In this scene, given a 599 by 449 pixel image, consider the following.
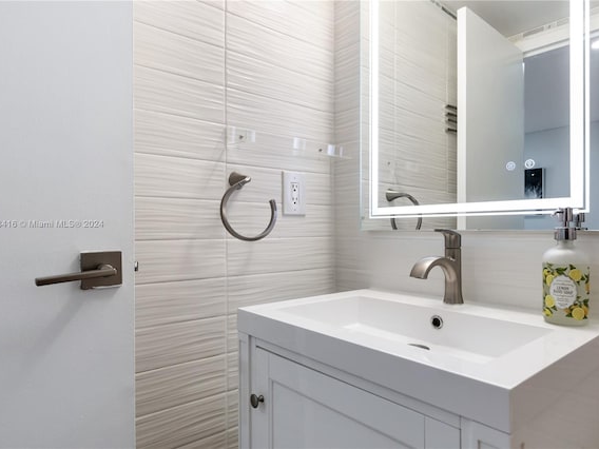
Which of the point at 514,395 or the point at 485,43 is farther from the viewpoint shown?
the point at 485,43

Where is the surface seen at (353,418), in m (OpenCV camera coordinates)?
(0.09, 0.32, 0.66)

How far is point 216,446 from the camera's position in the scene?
108 centimetres

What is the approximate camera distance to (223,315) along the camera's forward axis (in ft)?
3.60

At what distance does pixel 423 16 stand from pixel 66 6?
2.94 ft

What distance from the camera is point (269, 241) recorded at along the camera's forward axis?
47.1 inches

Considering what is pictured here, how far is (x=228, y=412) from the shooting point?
110 cm

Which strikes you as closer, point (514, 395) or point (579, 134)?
point (514, 395)

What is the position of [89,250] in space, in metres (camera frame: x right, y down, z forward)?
(-0.43, 0.05, 0.82)

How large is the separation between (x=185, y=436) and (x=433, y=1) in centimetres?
135

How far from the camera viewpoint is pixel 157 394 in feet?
3.23

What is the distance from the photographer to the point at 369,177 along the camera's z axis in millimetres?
1245

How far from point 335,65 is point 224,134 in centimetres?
52

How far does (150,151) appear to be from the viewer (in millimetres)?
972

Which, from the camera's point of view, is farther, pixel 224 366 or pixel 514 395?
pixel 224 366

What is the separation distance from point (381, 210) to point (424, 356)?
667mm

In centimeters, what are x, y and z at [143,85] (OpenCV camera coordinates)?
(-37, -33, 96)

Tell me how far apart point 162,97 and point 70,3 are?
0.84ft

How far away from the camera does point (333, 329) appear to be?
29.1 inches

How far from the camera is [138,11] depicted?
0.96 meters

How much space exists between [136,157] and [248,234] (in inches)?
14.2

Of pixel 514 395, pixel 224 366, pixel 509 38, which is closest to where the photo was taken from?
pixel 514 395

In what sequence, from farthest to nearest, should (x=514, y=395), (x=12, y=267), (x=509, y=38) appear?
(x=509, y=38), (x=12, y=267), (x=514, y=395)
